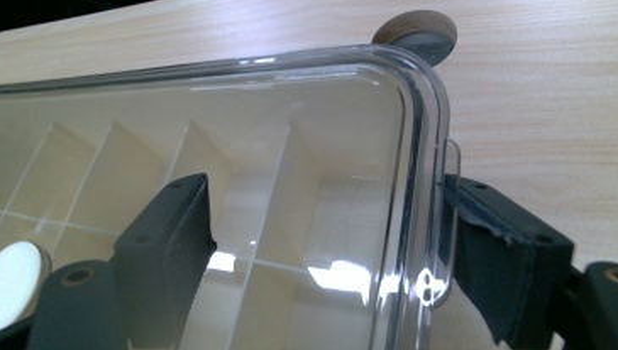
Q1. Check the photo: how much farther is the spot at pixel (469, 132) than the spot at pixel (542, 347)? Use a full sentence.
A1. The camera's distance to the spot at pixel (469, 132) is greater than its distance to the spot at pixel (542, 347) by 11.3 centimeters.

Q2. Check the photo: how much farther is the spot at pixel (332, 252) than the spot at pixel (346, 103)? Use a full sentence.
A2. The camera's distance to the spot at pixel (332, 252) is greater than its distance to the spot at pixel (346, 103) by 3.8 centimeters.

Q3. Check the photo: how much farther is the spot at pixel (5, 122) than the spot at pixel (322, 293)? Use a full sentence.
A3. The camera's distance to the spot at pixel (5, 122) is greater than its distance to the spot at pixel (322, 293) by 6.2 centimeters.

Q4. How far back from the lens is the spot at pixel (571, 92)? Tell me briefly.
A4. The spot at pixel (571, 92) sits 17.9 centimeters from the camera.

